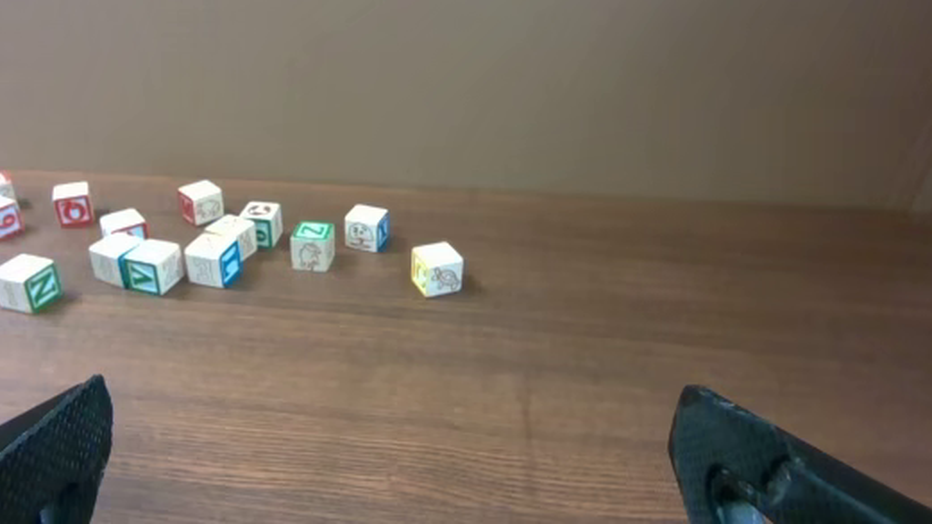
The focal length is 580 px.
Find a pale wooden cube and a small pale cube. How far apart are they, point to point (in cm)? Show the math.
Pale wooden cube: pixel (25, 279), depth ≈ 40.8 cm
Small pale cube: pixel (439, 263), depth ≈ 44.1 cm
Offset in the image plane ≈ 29.5 cm
Depth offset = 44.1 − 40.8 = 3.3 cm
Straight-line distance = √(offset in the image plane² + depth offset²) = √(29.5² + 3.3²) = 29.7 cm
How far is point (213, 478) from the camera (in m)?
0.30
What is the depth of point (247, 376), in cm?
36.7
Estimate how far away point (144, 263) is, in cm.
43.4
